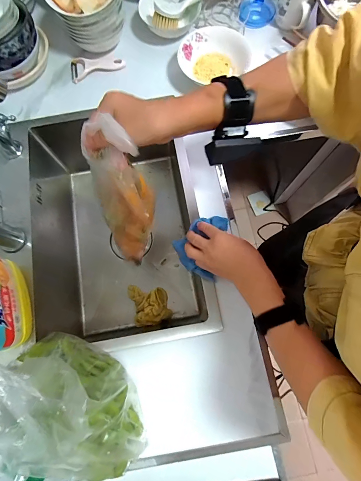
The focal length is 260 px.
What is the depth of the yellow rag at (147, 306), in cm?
64.6
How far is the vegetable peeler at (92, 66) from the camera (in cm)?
60.2
